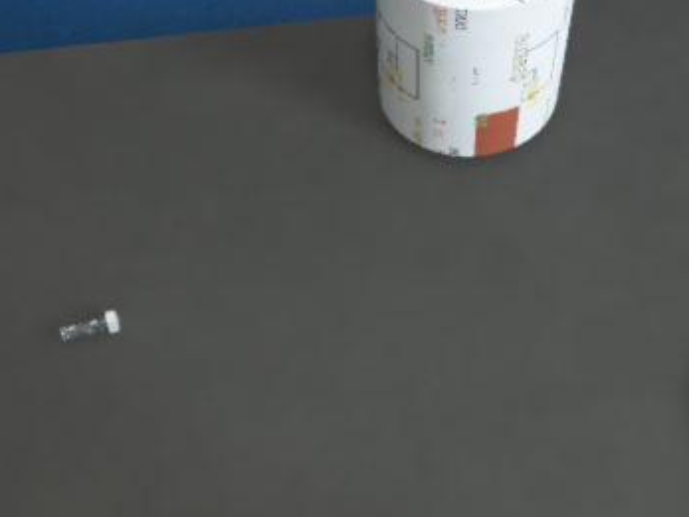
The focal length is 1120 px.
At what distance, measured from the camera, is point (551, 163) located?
21.65 inches

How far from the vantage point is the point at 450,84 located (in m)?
0.507

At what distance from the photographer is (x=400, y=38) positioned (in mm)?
503

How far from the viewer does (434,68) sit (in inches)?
19.78

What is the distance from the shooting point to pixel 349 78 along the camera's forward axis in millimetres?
587

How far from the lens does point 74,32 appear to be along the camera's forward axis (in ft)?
3.224
